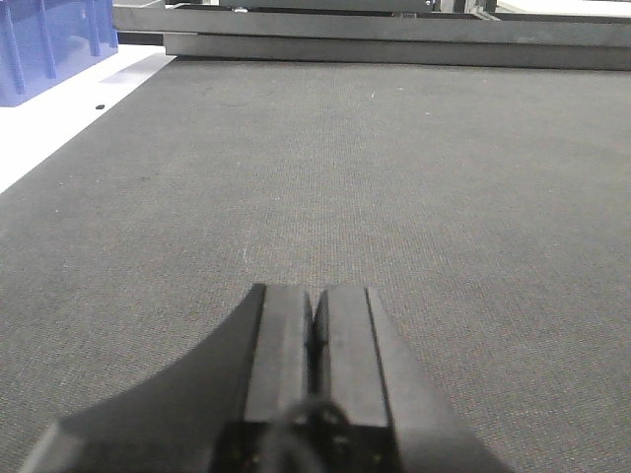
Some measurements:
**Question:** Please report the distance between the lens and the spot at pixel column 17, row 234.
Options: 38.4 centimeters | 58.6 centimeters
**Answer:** 38.4 centimeters

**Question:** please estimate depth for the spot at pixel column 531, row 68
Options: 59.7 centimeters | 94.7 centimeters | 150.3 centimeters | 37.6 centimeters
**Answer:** 94.7 centimeters

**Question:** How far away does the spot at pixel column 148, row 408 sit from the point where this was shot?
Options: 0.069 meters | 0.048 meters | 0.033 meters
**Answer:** 0.069 meters

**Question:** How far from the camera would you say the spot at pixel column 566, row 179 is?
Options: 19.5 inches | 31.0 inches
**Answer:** 19.5 inches

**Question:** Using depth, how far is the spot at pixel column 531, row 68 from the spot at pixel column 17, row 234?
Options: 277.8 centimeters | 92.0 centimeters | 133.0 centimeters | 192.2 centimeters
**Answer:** 92.0 centimeters

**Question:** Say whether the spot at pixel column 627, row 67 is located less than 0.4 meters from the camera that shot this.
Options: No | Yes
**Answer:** No

